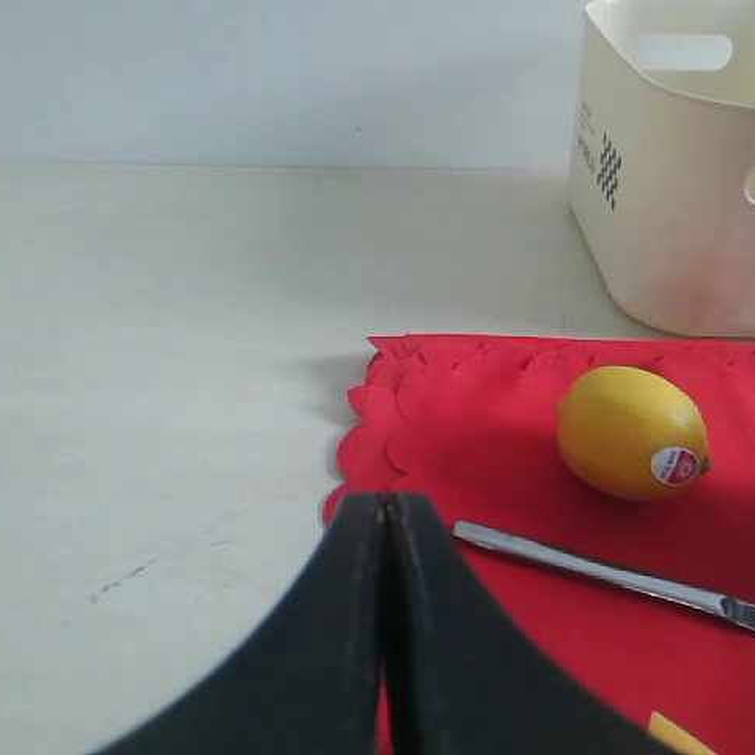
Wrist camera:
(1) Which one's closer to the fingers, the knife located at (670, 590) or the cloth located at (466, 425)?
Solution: the knife
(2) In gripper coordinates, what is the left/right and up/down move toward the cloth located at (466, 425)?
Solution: right by 4.1 cm and down by 10.7 cm
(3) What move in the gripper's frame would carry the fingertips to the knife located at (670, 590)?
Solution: right by 11.1 cm, down by 12.8 cm and forward by 15.3 cm
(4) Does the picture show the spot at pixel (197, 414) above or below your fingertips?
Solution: above
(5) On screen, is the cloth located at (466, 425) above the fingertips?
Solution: yes
